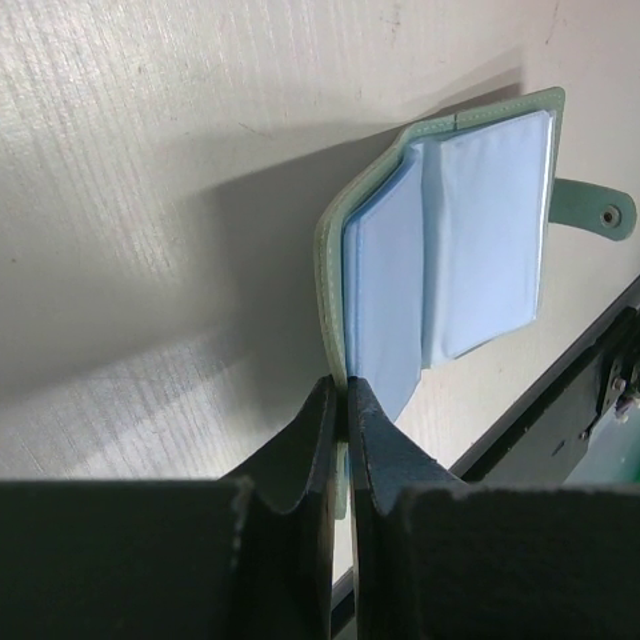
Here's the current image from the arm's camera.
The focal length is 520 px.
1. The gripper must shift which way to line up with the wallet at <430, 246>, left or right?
right
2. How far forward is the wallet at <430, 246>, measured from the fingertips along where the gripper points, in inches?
2.0
